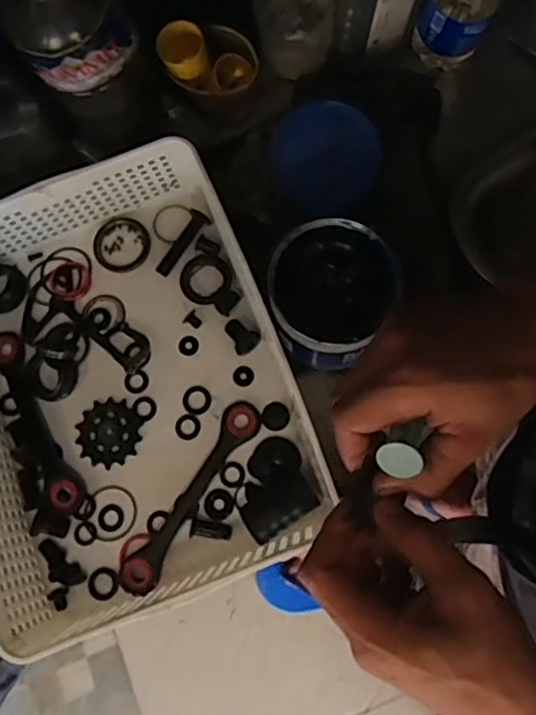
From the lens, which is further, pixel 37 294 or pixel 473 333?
pixel 37 294

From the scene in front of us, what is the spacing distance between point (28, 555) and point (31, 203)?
0.914ft

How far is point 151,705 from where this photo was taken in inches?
52.78

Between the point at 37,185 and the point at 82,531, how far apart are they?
27.7cm

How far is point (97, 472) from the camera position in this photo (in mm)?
523

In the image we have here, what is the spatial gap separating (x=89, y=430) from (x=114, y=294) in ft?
0.39

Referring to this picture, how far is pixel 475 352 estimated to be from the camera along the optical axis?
32.2 centimetres

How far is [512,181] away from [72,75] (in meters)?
0.40

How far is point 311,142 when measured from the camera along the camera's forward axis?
1.856ft

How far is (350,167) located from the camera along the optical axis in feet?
1.86

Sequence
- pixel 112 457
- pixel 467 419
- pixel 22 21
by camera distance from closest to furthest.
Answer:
1. pixel 467 419
2. pixel 22 21
3. pixel 112 457

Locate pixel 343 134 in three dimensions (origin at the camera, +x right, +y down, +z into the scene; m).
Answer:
(0.070, -0.207, 0.561)

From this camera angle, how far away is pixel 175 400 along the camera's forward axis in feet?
1.74

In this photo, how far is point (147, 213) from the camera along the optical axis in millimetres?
561

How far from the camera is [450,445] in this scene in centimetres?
33.4

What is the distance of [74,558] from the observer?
0.52 meters

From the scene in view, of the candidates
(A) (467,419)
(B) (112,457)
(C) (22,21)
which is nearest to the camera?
(A) (467,419)

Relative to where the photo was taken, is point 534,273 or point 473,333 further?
point 534,273

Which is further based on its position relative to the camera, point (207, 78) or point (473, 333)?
point (207, 78)

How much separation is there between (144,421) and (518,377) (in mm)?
313

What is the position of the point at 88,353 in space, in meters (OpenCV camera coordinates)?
(-0.155, -0.006, 0.545)

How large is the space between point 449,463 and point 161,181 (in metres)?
0.35

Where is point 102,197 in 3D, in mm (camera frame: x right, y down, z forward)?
(-143, -140, 531)
